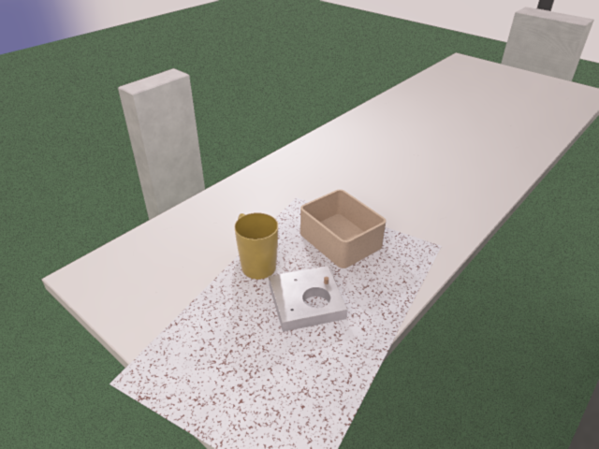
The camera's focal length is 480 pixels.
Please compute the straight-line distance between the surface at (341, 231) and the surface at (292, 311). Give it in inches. 9.7 inches
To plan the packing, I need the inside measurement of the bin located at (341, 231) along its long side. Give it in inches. 5.0 inches
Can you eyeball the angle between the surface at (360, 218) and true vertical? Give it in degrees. 0 degrees
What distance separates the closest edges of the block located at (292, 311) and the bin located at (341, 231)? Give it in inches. 1.2 inches
